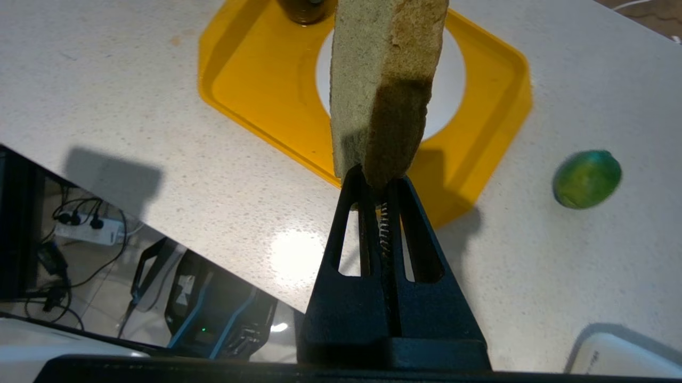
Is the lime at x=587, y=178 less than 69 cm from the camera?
Yes
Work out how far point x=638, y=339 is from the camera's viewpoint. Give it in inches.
18 in, roughly.
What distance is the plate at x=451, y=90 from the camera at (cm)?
About 47 cm from the camera.
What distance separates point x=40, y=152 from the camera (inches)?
19 in from the camera.
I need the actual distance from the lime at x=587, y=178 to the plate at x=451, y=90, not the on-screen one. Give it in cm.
Best guess: 20 cm.
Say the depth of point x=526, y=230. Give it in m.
It's roughly 0.47 m from the lens.
